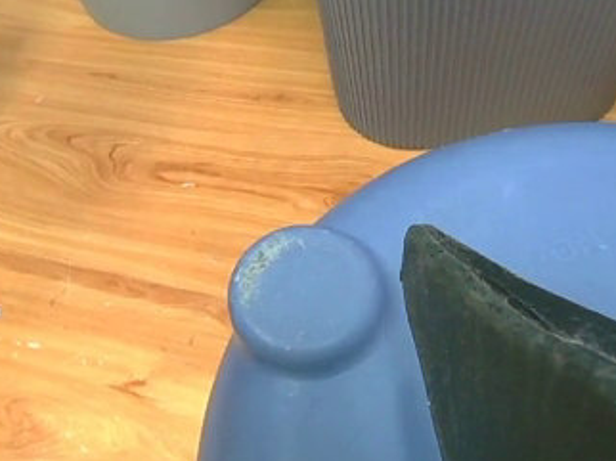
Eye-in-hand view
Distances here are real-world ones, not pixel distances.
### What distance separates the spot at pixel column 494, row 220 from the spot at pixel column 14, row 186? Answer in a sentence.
A straight line from the spot at pixel column 494, row 220 to the spot at pixel column 14, row 186 would be 44.6 cm long.

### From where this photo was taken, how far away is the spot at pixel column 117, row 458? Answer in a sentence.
In camera coordinates, the spot at pixel column 117, row 458 has a depth of 43.6 cm.

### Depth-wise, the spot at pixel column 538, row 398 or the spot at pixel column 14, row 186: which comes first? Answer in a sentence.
Checking the spot at pixel column 538, row 398 against the spot at pixel column 14, row 186, the one with less depth is the spot at pixel column 538, row 398.

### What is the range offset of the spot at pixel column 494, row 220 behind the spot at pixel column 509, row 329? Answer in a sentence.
The depth of the spot at pixel column 494, row 220 exceeds that of the spot at pixel column 509, row 329 by 8.5 cm.

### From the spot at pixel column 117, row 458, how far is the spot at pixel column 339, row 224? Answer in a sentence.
In the real scene, the spot at pixel column 117, row 458 and the spot at pixel column 339, row 224 are separated by 29.9 cm, point to point.

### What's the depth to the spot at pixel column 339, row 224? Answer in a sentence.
The spot at pixel column 339, row 224 has a depth from the camera of 19.7 cm.

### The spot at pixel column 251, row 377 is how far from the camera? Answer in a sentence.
The depth of the spot at pixel column 251, row 377 is 17.6 cm.

